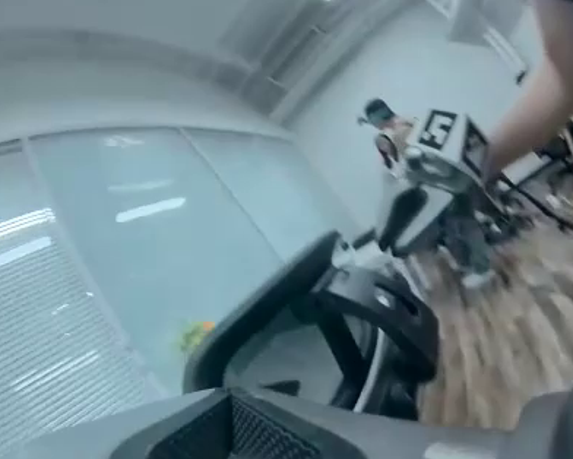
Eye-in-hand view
- Which of the two, point x=323, y=94 or point x=141, y=183, is further from the camera?
(a) point x=323, y=94
(b) point x=141, y=183
- a
- Tell me the distance from the viewpoint to point x=335, y=120.
(a) 3418 mm
(b) 13948 mm
(c) 6905 mm
- a
- the camera and point x=101, y=203 less than 500 mm apart?
(a) No
(b) Yes
- a
- Estimate the camera's range to point x=155, y=107.
(a) 1528 mm
(b) 796 mm
- a
